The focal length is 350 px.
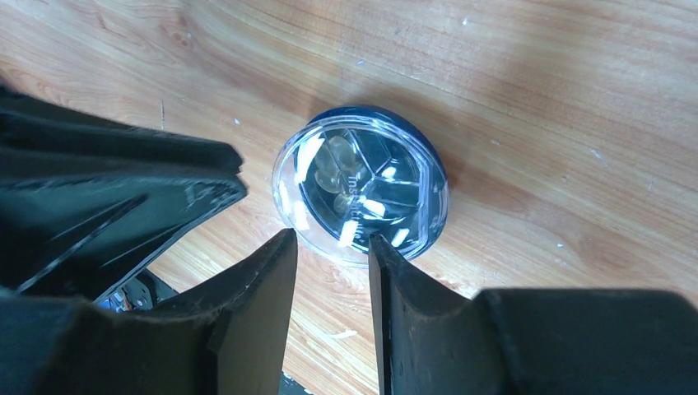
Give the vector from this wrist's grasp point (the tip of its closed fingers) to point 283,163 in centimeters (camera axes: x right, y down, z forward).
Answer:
(-2.3, -3.3, 1.4)

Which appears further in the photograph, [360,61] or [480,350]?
[360,61]

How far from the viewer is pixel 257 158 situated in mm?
209

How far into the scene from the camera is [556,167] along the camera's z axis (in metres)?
0.129

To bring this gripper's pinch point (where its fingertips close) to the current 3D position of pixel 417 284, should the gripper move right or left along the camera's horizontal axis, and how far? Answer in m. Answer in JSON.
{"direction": "right", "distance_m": 0.024}

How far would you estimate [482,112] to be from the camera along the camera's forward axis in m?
0.133

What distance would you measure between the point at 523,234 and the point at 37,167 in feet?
0.571

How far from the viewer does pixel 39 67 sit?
0.293 meters

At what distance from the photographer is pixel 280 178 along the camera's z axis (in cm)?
17.0

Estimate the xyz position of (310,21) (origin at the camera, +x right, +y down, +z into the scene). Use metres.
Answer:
(-0.015, -0.074, 0.151)

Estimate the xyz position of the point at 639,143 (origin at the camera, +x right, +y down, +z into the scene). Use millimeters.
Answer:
(95, -17, 113)

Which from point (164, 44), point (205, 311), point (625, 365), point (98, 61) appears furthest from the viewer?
point (98, 61)

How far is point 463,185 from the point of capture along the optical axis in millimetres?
151

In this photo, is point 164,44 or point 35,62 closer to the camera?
point 164,44

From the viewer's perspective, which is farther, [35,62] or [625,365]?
[35,62]

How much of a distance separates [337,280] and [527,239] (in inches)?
4.60

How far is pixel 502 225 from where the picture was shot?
0.150 metres

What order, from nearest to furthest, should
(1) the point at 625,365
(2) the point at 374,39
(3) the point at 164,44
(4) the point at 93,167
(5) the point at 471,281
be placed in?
(1) the point at 625,365, (4) the point at 93,167, (2) the point at 374,39, (5) the point at 471,281, (3) the point at 164,44

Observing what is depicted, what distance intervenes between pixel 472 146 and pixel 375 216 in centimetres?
4.9

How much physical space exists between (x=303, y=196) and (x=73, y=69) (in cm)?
23.3

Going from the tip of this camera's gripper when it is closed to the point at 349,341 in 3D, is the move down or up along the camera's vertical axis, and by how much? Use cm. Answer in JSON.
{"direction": "down", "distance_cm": 8.6}

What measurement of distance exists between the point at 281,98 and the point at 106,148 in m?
0.082

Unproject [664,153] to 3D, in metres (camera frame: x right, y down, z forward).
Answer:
(0.101, -0.013, 0.111)

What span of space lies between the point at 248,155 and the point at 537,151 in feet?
0.501

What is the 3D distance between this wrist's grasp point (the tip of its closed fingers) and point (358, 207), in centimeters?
1.9

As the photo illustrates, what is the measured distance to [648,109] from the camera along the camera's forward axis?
0.353 ft

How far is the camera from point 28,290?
0.117 m
